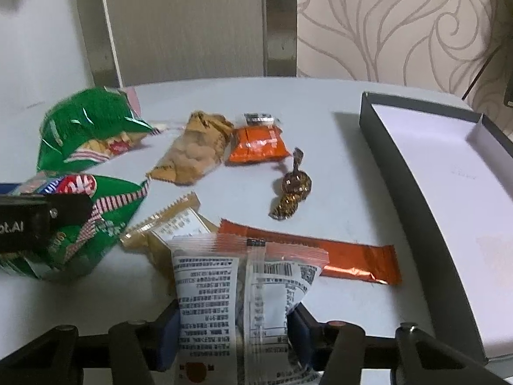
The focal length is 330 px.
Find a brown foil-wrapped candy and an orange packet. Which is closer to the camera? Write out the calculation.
Brown foil-wrapped candy: at (297, 183), depth ≈ 24.9 cm
Orange packet: at (375, 264), depth ≈ 19.8 cm
Depths: 19.8 < 24.9
Answer: orange packet
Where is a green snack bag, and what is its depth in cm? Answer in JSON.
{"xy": [93, 125], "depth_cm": 26.9}
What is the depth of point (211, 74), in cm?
53.5
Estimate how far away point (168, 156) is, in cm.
28.0
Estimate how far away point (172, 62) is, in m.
0.522
